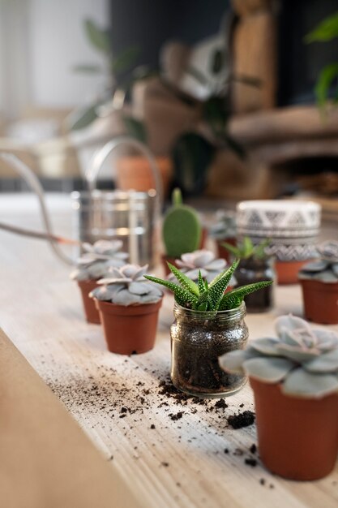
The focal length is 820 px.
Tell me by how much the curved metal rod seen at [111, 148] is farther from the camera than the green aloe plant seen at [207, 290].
About 0.480 m

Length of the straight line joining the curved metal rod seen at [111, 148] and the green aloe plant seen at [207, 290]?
About 0.523 m

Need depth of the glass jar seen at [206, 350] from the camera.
About 0.652 m

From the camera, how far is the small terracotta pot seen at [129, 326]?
About 0.749 m

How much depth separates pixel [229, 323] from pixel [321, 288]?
About 0.180 m

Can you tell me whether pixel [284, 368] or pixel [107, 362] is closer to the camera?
Pixel [284, 368]

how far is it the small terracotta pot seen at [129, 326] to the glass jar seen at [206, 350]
About 0.118 m

